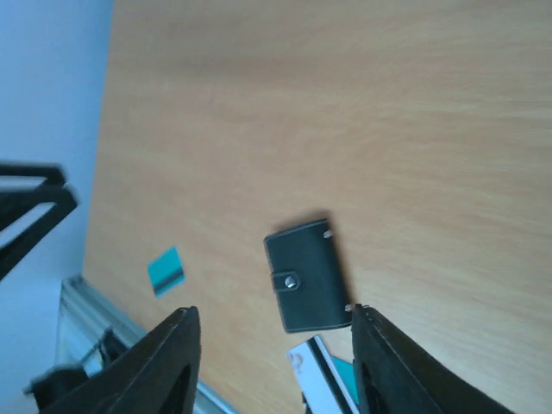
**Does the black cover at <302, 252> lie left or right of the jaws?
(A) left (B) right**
(B) right

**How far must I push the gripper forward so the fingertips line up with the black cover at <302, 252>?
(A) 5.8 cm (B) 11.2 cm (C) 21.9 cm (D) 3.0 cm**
(C) 21.9 cm

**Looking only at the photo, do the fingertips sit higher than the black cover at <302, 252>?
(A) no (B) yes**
(A) no

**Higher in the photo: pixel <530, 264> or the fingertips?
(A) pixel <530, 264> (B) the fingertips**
(A) pixel <530, 264>

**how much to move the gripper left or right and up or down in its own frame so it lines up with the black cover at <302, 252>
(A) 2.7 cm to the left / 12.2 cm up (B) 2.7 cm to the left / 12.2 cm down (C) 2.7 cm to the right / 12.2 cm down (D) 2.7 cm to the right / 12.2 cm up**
(C) 2.7 cm to the right / 12.2 cm down

